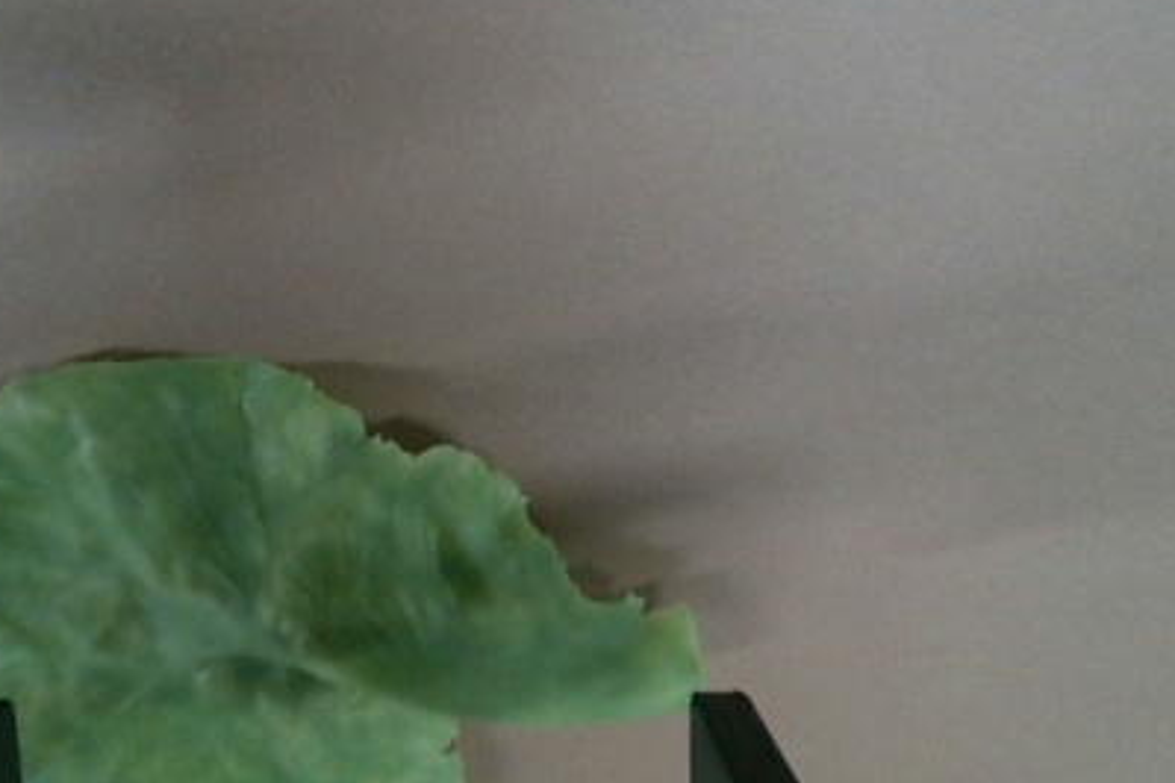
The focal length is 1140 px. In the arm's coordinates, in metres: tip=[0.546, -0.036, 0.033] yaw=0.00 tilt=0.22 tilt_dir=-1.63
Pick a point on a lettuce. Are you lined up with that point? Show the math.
Lettuce: pixel (242, 634)
Spot straight below the gripper: (371, 576)
Error right in the picture ≈ -0.024 m
Error up in the picture ≈ -0.014 m
Picture right, in the arm's axes = (cos(yaw), sin(yaw)) = (cos(0.00), sin(0.00)) = (1.000, 0.000)
Picture up, in the arm's axes = (-sin(yaw), cos(yaw)) = (0.000, 1.000)
Move = error right · picture right + error up · picture up = -0.024 · (1.000, 0.000) + (-0.014) · (0.000, 1.000) = (-0.024, -0.014) m
New position = tip + move = (0.546, -0.036) + (-0.024, -0.014) = (0.522, -0.050) m
Length of the move = √((-0.024)² + (-0.014)²) = 0.028 m
Lined up (within 0.02 m)? 0.028 ≥ 0.02, so no
